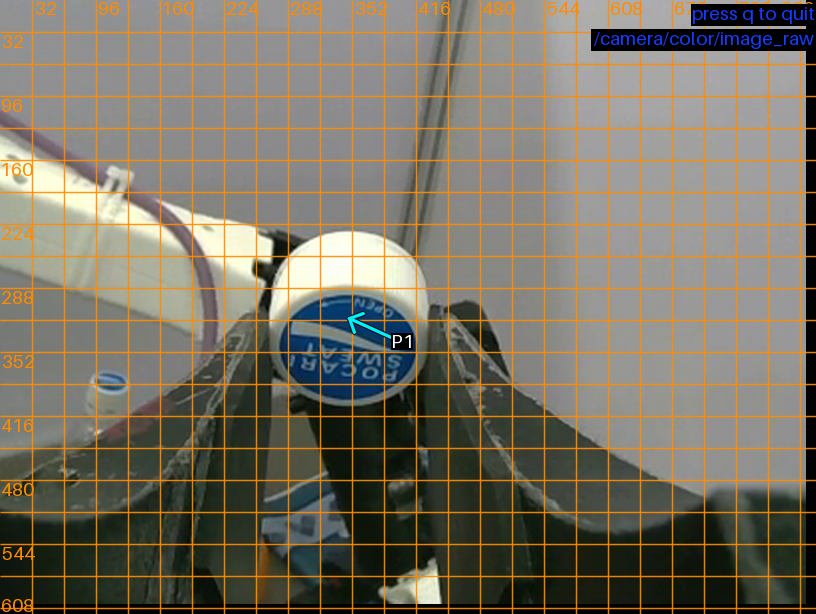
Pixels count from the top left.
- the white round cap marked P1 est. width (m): 0.027
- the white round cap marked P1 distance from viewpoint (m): 0.133
